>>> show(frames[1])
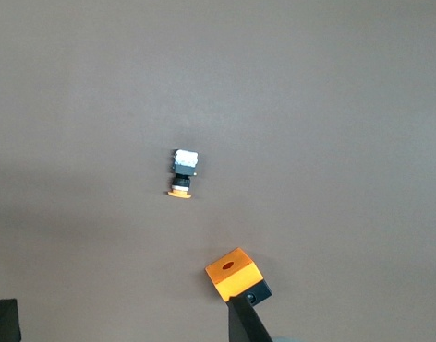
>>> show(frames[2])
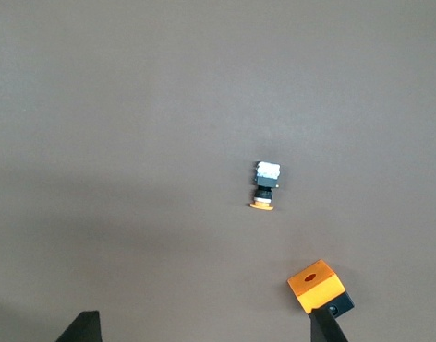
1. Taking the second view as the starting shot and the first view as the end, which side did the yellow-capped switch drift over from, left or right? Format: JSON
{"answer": "right"}
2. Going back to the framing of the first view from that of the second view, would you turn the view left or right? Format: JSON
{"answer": "right"}
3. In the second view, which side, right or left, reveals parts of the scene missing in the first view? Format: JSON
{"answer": "left"}
